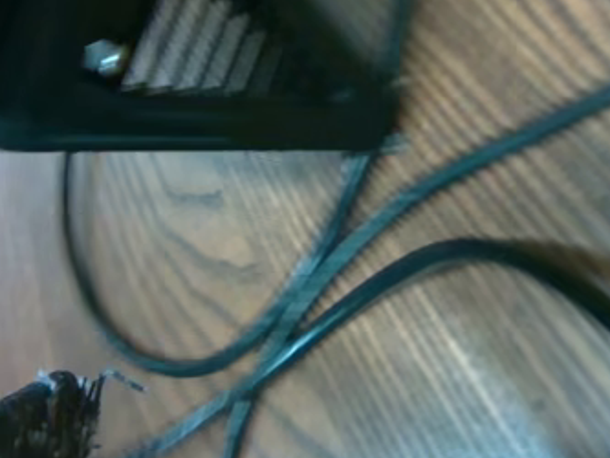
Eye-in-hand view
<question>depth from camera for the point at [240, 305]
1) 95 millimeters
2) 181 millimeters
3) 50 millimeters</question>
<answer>2) 181 millimeters</answer>
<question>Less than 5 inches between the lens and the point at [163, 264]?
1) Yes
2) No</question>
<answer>2) No</answer>
